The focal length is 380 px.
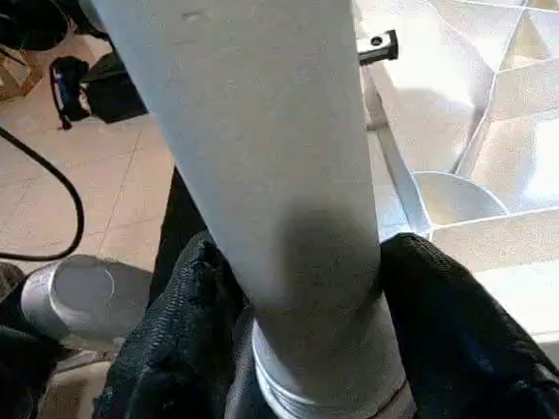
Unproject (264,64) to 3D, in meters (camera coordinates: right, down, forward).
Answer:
(-0.002, -0.021, 0.057)

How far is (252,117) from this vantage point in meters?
0.06

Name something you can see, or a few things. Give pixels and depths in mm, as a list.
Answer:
- leg [264,130]: 62 mm

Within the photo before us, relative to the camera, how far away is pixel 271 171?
67 millimetres

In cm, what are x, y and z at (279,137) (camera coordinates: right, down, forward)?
(0.0, -1.2, 6.3)

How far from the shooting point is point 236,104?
0.06 m

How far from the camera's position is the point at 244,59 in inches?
2.20

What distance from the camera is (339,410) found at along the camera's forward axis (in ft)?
0.36

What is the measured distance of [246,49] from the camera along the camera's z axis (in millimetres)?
55

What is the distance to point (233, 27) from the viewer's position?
5.4 cm

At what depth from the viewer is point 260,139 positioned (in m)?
0.06
